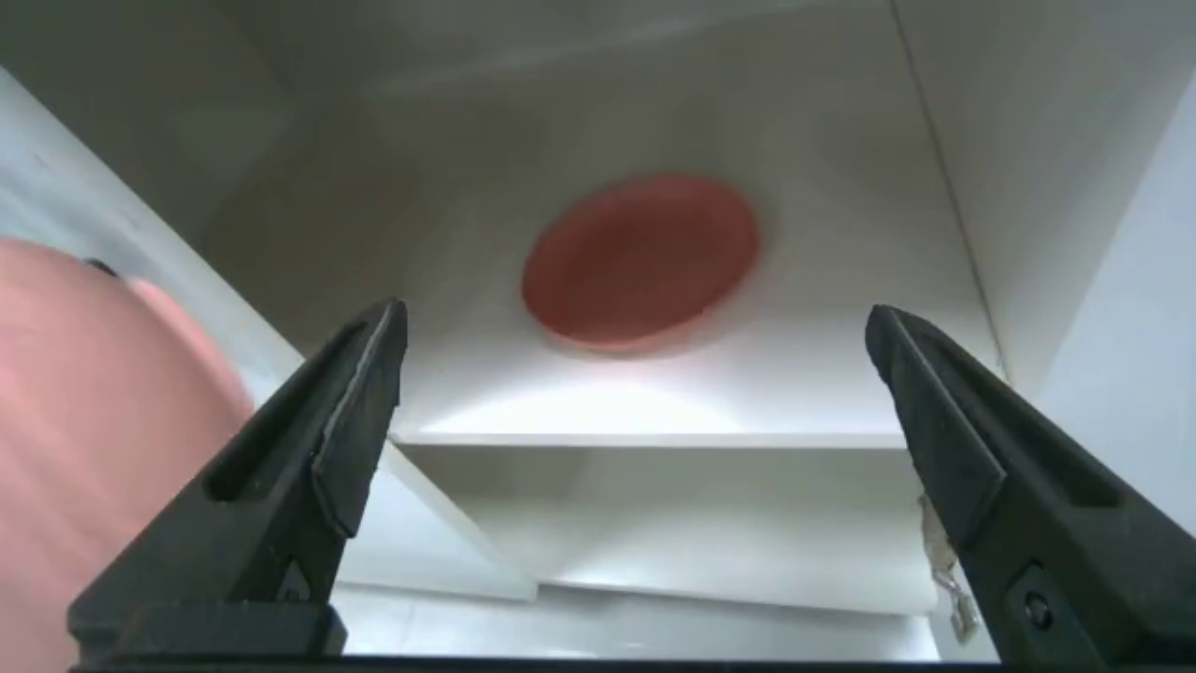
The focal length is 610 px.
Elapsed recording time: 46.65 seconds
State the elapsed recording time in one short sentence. The elapsed recording time is 46.65 seconds.
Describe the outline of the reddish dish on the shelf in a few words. Rounded, appearing oval
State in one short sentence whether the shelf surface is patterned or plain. The shelf surface is plain, with no printed pattern.
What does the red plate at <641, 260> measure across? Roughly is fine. 17 centimeters
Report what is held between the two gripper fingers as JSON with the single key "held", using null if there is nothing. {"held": null}
